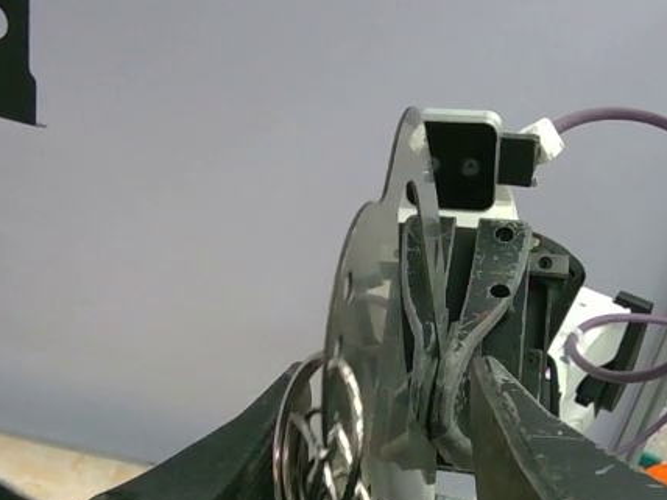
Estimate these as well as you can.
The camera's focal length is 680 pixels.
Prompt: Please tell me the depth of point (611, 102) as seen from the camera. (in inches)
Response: 29.0 in

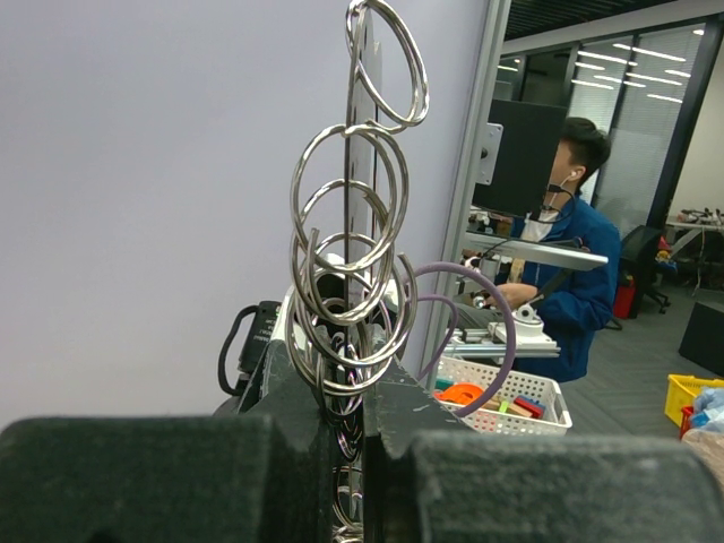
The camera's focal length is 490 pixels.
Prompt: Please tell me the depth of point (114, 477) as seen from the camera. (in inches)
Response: 1.2 in

